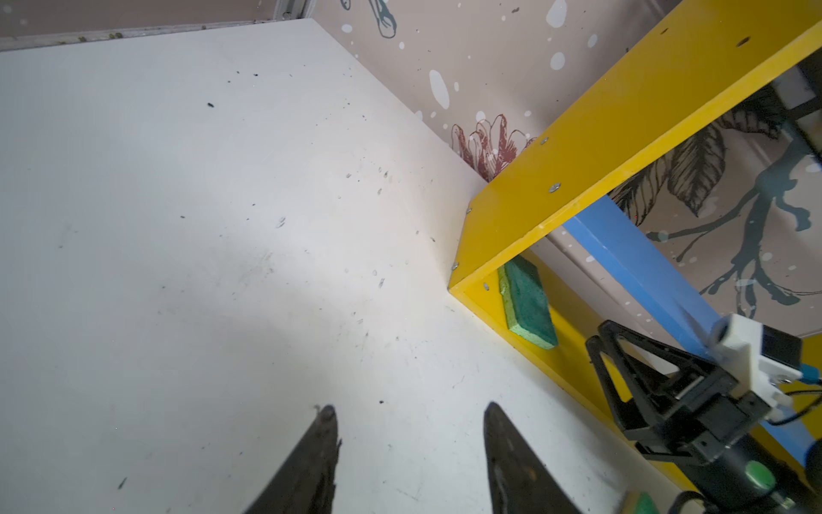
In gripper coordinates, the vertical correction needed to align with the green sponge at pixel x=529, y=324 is 12.6 cm down.
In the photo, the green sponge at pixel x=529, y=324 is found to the right of the gripper.
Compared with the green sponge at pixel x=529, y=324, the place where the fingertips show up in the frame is lower.
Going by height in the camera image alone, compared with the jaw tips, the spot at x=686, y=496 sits lower.
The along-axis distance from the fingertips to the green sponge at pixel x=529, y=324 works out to 19.2 cm.
